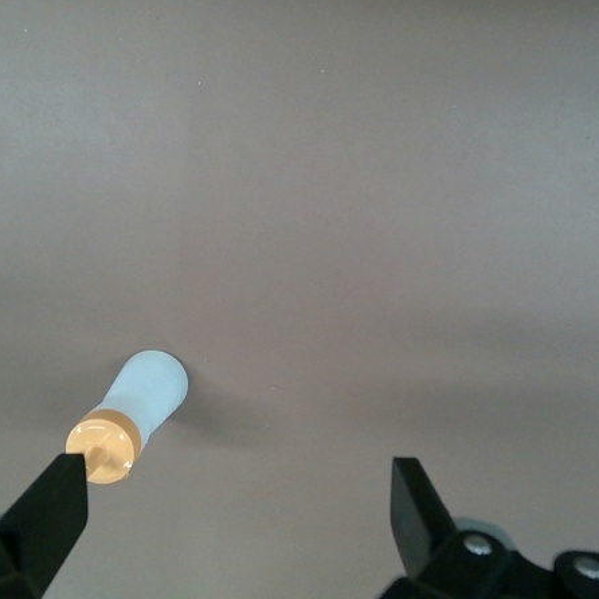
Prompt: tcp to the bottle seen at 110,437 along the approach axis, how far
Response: About 21.2 cm.

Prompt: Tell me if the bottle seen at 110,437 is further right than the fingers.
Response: Nope

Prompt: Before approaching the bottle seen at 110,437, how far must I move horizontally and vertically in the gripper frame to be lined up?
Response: 11.0 cm left / 8.2 cm down.

